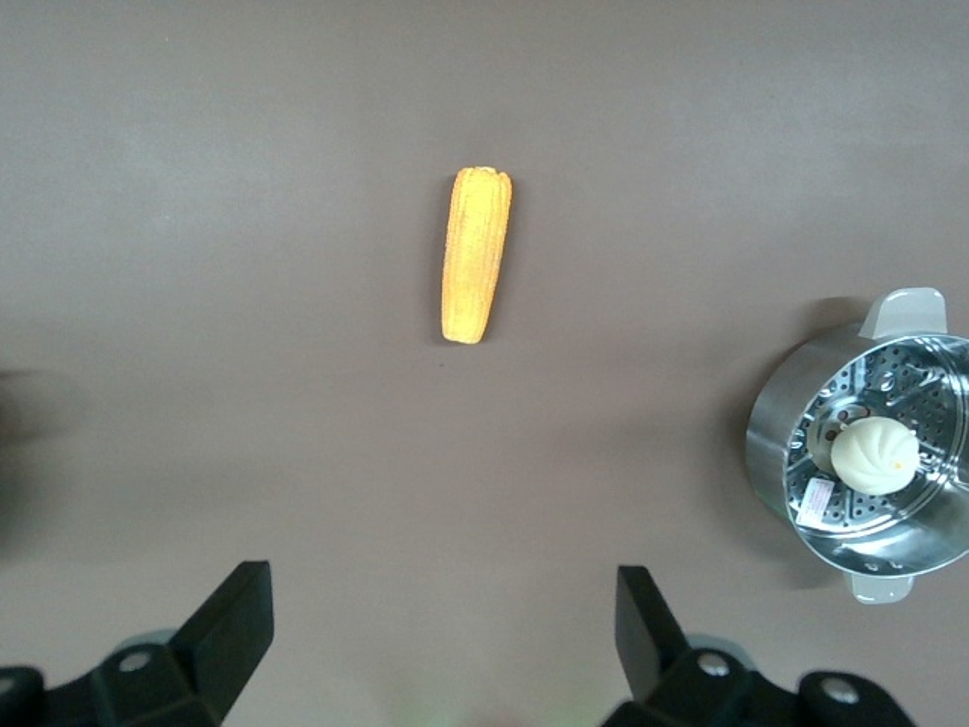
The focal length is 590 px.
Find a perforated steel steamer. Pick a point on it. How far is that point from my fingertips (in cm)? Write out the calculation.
Where the fingertips would meet: pixel (449, 579), depth ≈ 16.4 cm
Perforated steel steamer: pixel (897, 367), depth ≈ 57.8 cm
Ahead = object depth - fingertip depth = 57.8 - 16.4 = 41.4 cm
Right of the fingertips ≈ 41.8 cm
Down from the fingertips ≈ -5.8 cm
Distance = √(ahead² + right² + down²) = √(41.4² + 41.8² + (-5.8)²) = 59.1 cm
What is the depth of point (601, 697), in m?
0.669
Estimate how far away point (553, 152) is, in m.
0.536
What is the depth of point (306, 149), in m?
0.525
